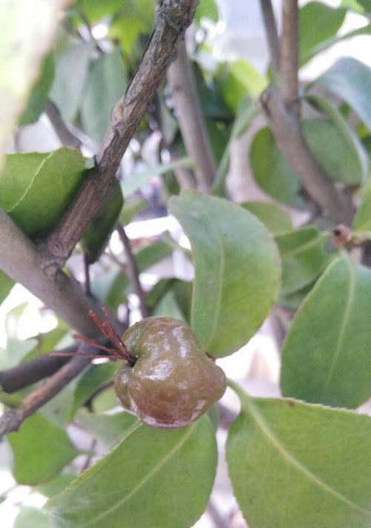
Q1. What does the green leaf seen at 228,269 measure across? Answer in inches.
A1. around 1.0 inches

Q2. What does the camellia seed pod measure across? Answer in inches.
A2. around 1.1 inches

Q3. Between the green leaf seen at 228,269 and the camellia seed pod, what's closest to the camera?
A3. the camellia seed pod

